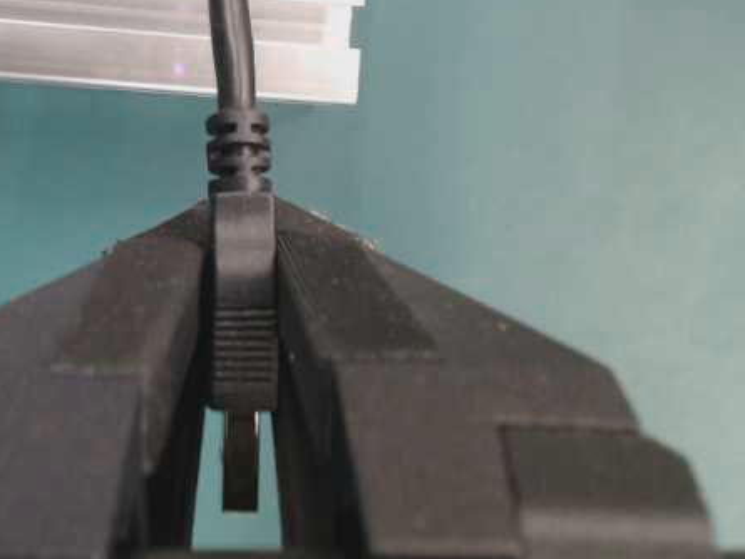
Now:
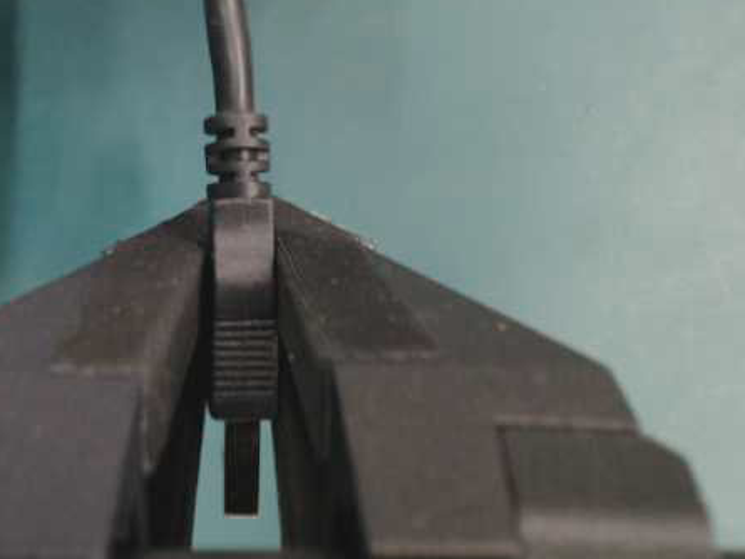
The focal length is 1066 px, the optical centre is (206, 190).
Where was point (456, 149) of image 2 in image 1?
[402, 263]
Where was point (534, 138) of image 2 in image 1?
[466, 254]
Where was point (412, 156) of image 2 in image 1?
hidden
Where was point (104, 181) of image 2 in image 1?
hidden
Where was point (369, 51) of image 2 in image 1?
[331, 181]
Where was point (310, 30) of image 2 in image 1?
[284, 163]
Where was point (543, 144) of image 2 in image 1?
[473, 260]
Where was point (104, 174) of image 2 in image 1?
hidden
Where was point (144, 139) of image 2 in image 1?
hidden
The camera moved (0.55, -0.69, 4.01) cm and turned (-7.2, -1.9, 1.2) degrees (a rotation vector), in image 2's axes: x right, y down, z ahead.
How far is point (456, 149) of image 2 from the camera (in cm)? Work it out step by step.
Match in image 1: (402, 263)
Lens distortion: small
Corrected for the turn = (402, 263) rotated by (7.2, 1.9, -1.2) degrees = (439, 124)
Shift in y = 124 − 149 = -25 px
Pixels from centre = 124 − 190 = -66 px
Depth = (focal length × move down − pixels from centre × move ahead) ÷ shift = (1066 × (-0.69) − (-66) × 4.01) ÷ (-25) = (-735.54 − (-264.66)) ÷ (-25) = -470.88 ÷ (-25) = 18.8 cm
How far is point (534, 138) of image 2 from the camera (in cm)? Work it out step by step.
Match in image 1: (466, 254)
Lens distortion: small
Corrected for the turn = (466, 254) rotated by (7.2, 1.9, -1.2) degrees = (504, 114)
Shift in x = 504 − 534 = -30 px
Pixels from centre = 504 − 206 = 298 px
Depth = (focal length × move right − pixels from centre × move ahead) ÷ shift = (1066 × 0.55 − 298 × 4.01) ÷ (-30) = (586.3 − 1194.98) ÷ (-30) = -608.68 ÷ (-30) = 20.3 cm
